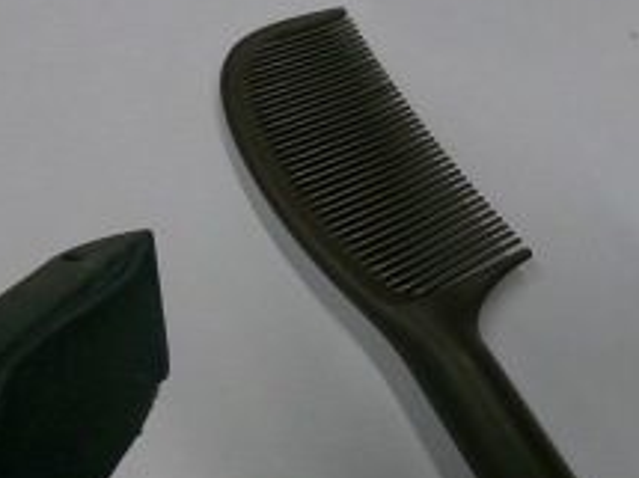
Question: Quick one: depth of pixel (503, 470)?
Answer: It's about 13.8 centimeters away.

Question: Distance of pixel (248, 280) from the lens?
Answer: Close to 17.2 centimeters.

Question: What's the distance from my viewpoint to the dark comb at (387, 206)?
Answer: Close to 17.3 centimeters.

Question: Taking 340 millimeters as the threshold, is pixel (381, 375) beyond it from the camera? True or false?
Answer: false

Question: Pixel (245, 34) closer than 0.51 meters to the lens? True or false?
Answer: true

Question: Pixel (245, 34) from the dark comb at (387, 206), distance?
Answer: Straight line: 7.8 centimeters.

